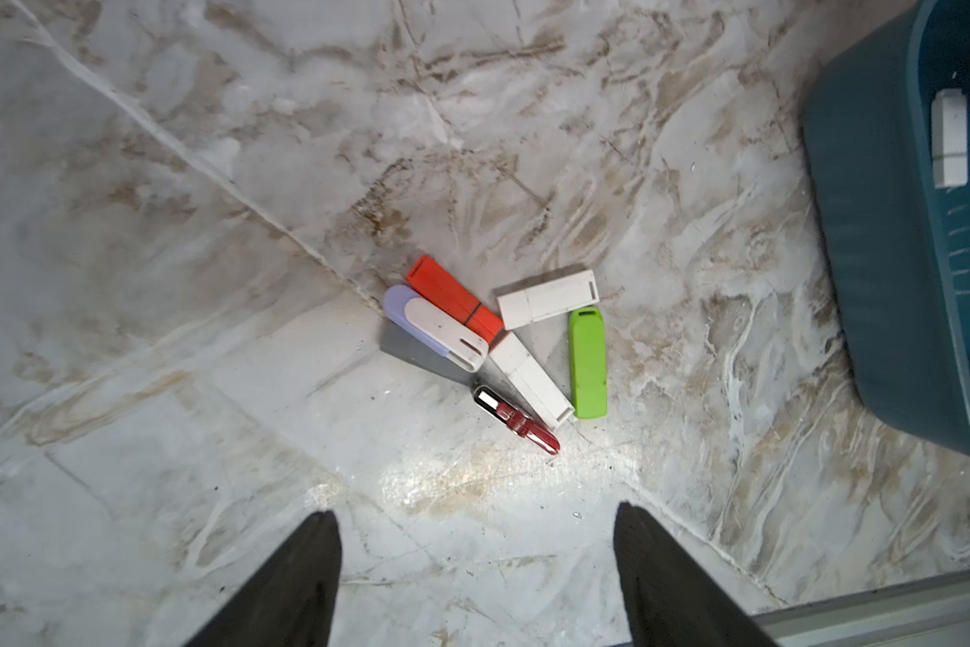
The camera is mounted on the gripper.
<question>I need the approach-axis distance from the fingertips to the white flash drive at pixel column 563, row 294. Give it in inches. Round it. Leave out the unit.</question>
<answer>5</answer>
<question>How far ahead of the fingertips is the lilac-and-white plastic USB flash drive at pixel column 411, row 312, measured along the gripper's pointing direction in inches? Round it. Leave out the unit.</question>
<answer>5</answer>
<question>does the gripper's pointing line pass within 0.8in of the white flash drive at pixel column 563, row 294</question>
<answer>nope</answer>
